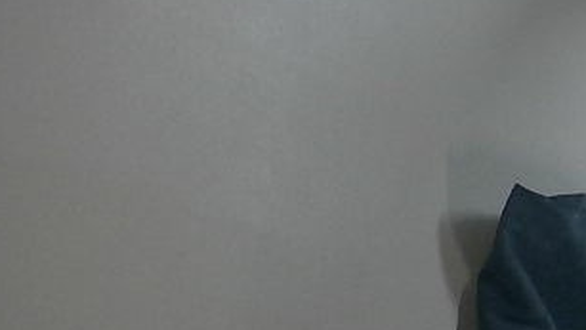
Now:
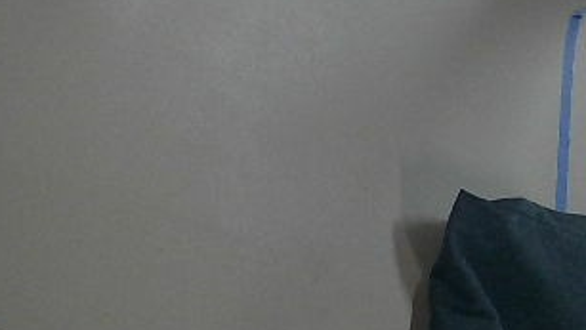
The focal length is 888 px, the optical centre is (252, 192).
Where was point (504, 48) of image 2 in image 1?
[564, 25]
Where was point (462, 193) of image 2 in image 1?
[517, 188]
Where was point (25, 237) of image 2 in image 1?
[33, 239]
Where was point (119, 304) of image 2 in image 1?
[136, 313]
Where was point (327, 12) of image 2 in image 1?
out of view
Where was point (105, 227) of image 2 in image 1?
[123, 228]
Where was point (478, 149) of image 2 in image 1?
[533, 138]
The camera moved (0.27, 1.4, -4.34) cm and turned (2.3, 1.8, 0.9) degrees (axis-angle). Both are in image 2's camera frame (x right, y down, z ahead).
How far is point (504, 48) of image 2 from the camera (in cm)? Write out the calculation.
In image 1: (564, 25)
Lens distortion: small
Corrected for the turn = (564, 25) rotated by (-2.3, -1.8, -0.9) degrees = (529, 59)
Shift in x = 529 − 504 = 25 px
Pixels from centre = 529 − 252 = 277 px
Depth = (focal length × move right − pixels from centre × move ahead) ÷ shift = (888 × 0.27 − 277 × (-4.34)) ÷ 25 = (239.76 − (-1202.18)) ÷ 25 = 1441.94 ÷ 25 = 57.7 cm
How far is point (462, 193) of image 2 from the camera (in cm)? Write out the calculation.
In image 1: (517, 188)
Lens distortion: small
Corrected for the turn = (517, 188) rotated by (-2.3, -1.8, -0.9) degrees = (487, 220)
Shift in y = 220 − 193 = 27 px
Pixels from centre = 220 − 192 = 28 px
Depth = (focal length × move down − pixels from centre × move ahead) ÷ shift = (888 × 1.4 − 28 × (-4.34)) ÷ 27 = (1243.2 − (-121.52)) ÷ 27 = 1364.72 ÷ 27 = 50.5 cm
